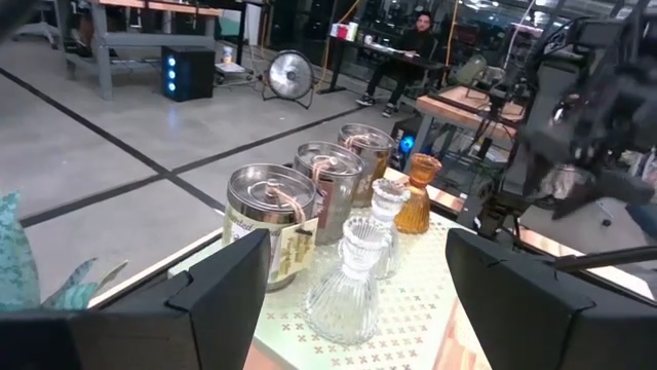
Q1. Still short of the stand at x=353, y=298 after the jaws advance 26 cm straight ahead?
A1. No

Q2. Vertical misalignment, gripper frame, to the stand at x=353, y=298: how much and which way in centimeters?
A2. 11 cm down in the tool frame.

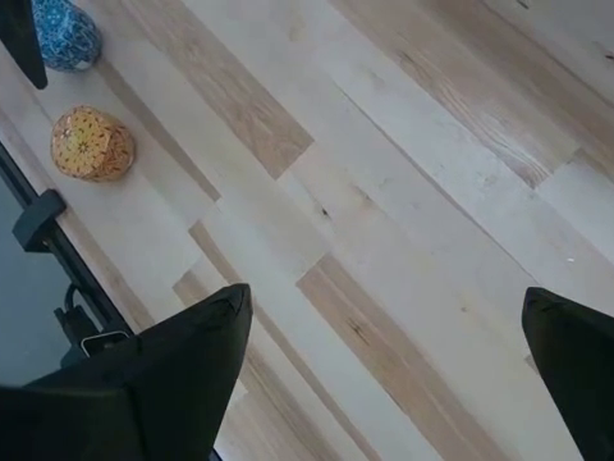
Q3. Still short of the blue holder at x=65, y=31 after the jaws advance 45 cm straight ahead?
A3. No

Q4. Vertical misalignment, gripper frame, to the blue holder at x=65, y=31: how much and which way in centimeters?
A4. 9 cm up in the tool frame.

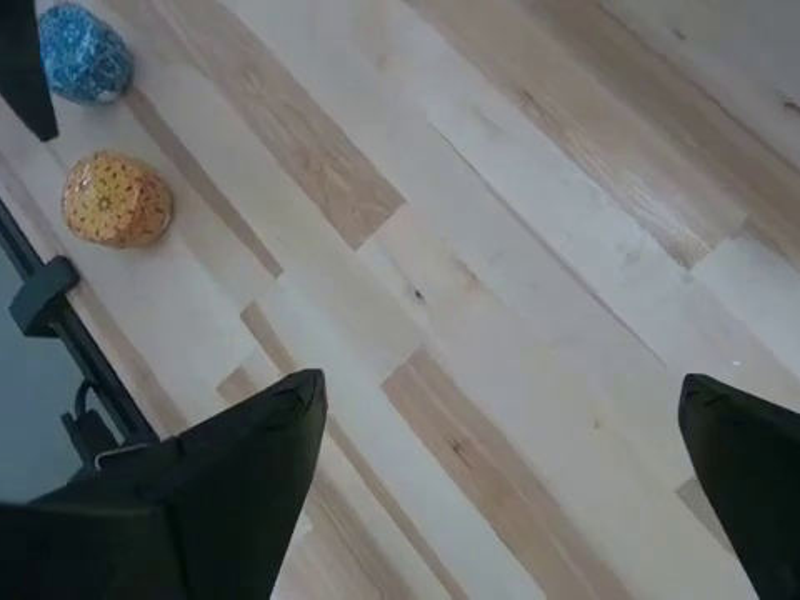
Q5. Still short of the blue holder at x=87, y=54 after the jaws advance 59 cm straight ahead?
A5. No

Q6. Vertical misalignment, gripper frame, to the blue holder at x=87, y=54: how much and which way in centimeters?
A6. 9 cm up in the tool frame.

